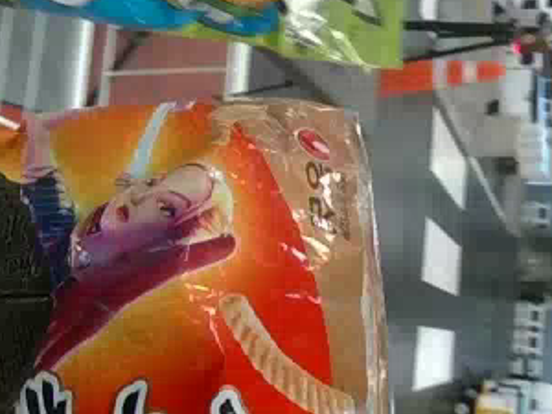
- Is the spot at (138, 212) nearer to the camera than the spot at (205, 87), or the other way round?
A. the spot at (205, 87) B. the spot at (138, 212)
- B
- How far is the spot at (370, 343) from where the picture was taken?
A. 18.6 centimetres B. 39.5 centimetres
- A
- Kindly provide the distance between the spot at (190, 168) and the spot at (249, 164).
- 1.6 centimetres
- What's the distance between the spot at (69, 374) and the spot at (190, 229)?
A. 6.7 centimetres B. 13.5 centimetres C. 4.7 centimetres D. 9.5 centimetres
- C
